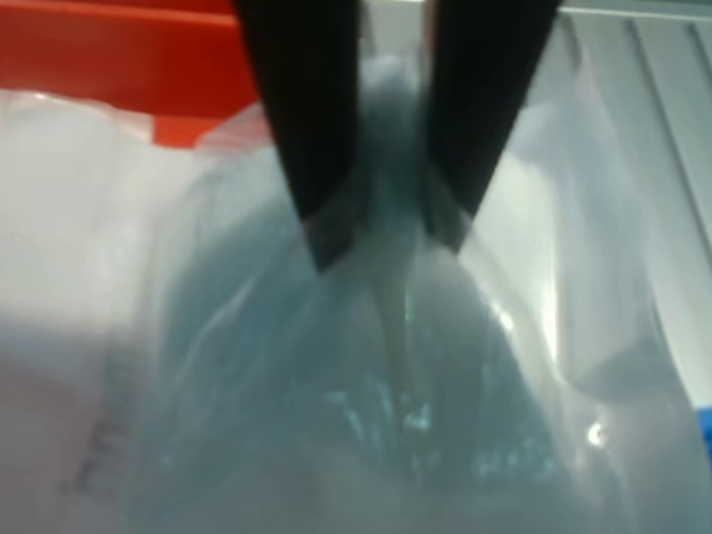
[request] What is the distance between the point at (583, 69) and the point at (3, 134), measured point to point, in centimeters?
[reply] 30.1 cm
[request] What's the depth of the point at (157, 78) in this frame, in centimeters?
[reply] 42.0 cm
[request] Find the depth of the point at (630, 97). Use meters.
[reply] 0.517 m
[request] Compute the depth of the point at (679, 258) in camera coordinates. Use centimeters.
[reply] 46.2 cm
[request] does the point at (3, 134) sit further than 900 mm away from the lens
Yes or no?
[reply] no
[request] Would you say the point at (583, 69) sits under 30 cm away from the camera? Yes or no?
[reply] no
